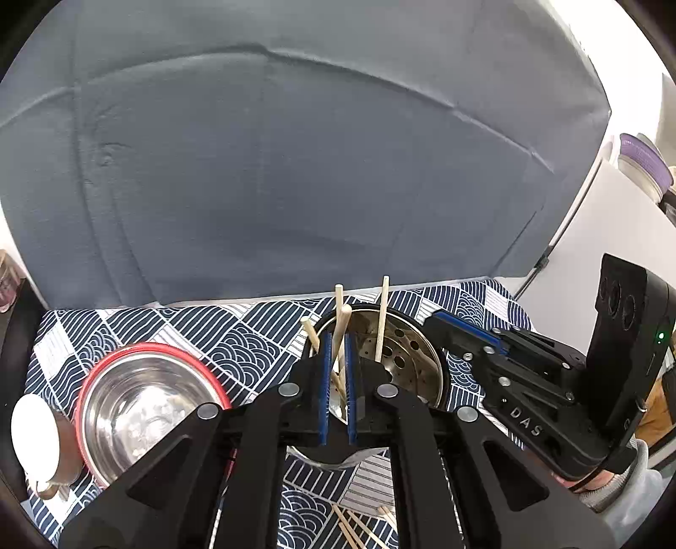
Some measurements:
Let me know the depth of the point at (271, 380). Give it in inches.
11 in

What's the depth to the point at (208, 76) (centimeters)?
15 cm

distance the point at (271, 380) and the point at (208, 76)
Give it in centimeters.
33 cm

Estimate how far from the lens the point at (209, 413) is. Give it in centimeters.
6 cm

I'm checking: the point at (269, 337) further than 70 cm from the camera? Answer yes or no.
no

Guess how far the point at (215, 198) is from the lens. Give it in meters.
0.24 m

